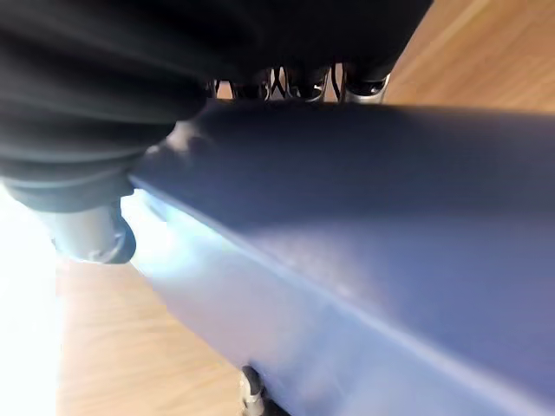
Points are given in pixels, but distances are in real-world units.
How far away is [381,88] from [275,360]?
0.379 feet

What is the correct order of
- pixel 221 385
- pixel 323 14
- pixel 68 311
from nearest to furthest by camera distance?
pixel 323 14, pixel 68 311, pixel 221 385

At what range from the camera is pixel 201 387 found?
1.614ft

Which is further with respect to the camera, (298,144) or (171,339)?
(171,339)

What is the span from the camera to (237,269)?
0.068 meters

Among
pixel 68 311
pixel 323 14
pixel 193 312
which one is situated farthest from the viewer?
pixel 68 311

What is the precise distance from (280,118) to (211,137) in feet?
0.082

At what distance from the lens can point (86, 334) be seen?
16.58 inches

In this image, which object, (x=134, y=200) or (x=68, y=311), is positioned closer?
(x=134, y=200)

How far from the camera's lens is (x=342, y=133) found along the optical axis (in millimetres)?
79

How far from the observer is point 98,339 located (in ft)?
1.405

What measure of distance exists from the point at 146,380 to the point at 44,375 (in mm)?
145

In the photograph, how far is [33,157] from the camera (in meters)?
0.053

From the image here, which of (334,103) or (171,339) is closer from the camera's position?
(334,103)

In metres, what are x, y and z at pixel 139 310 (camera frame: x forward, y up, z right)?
(0.473, -0.167, -0.237)

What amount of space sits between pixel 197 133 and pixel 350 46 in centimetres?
5.6

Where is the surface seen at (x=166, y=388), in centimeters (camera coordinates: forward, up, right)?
(46.0, -30.1, -18.4)

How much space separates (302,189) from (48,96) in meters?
0.052

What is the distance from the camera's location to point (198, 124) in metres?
0.098

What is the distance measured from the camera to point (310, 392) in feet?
0.357

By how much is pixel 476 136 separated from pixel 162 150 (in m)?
0.092

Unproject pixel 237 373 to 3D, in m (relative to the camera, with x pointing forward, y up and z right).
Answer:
(0.536, -0.320, -0.069)

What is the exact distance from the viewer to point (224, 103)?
10.6 cm
